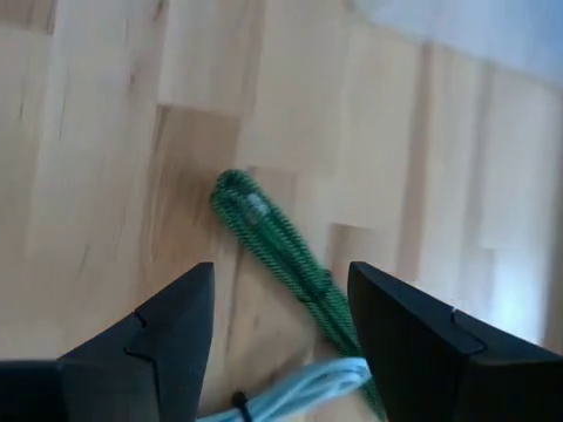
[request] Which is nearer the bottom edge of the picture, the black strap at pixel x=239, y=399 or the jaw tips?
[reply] The black strap at pixel x=239, y=399.
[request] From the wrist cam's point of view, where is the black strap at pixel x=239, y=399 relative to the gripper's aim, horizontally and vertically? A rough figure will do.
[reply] 16 mm to the left, 84 mm down.
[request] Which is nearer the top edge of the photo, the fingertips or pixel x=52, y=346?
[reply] The fingertips.
